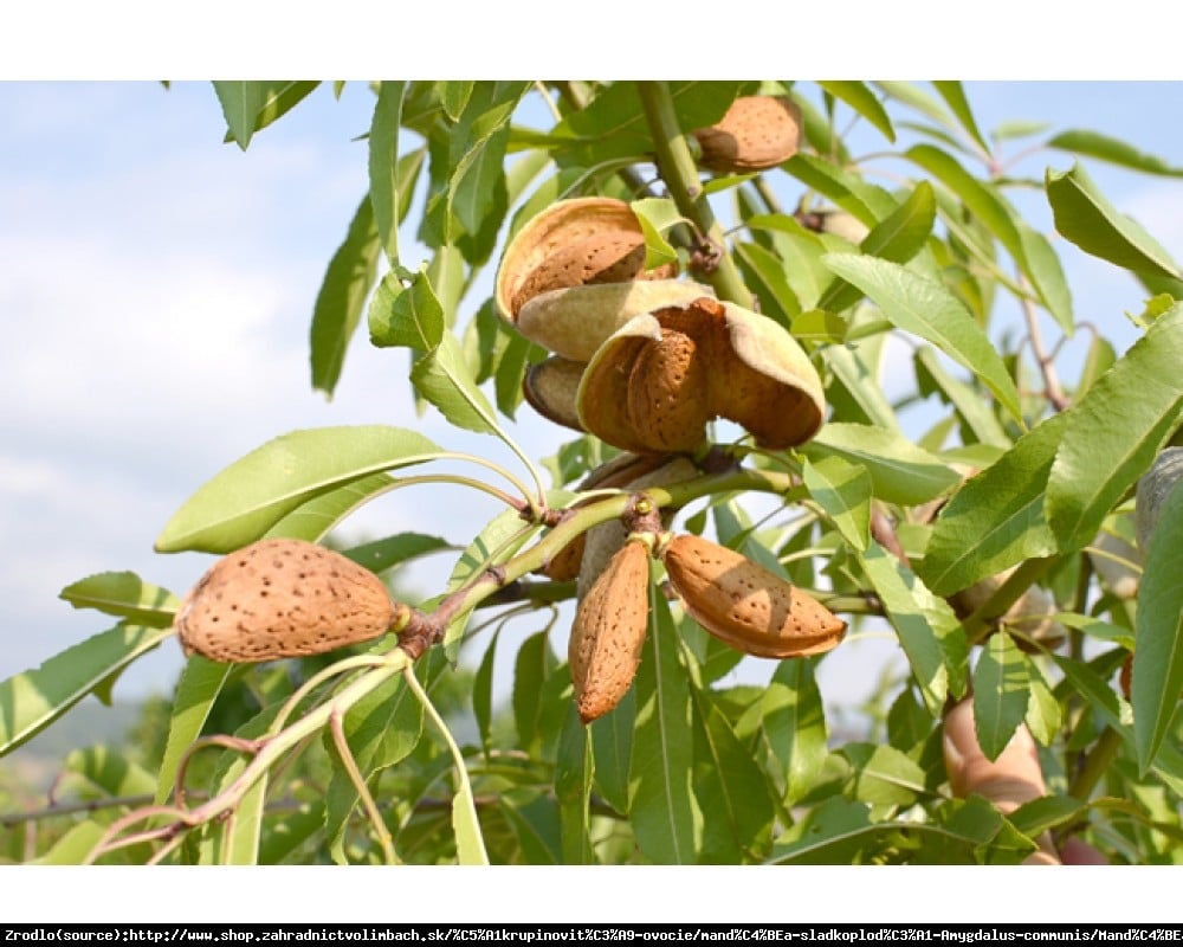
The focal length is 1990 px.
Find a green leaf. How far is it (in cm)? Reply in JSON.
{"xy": [286, 483], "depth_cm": 33.4}
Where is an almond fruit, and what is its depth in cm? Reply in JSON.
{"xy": [285, 605], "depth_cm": 30.0}
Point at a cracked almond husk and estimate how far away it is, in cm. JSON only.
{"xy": [700, 381], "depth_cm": 35.9}
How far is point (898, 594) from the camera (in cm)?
36.2
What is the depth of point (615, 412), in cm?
36.4
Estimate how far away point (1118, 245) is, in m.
0.332
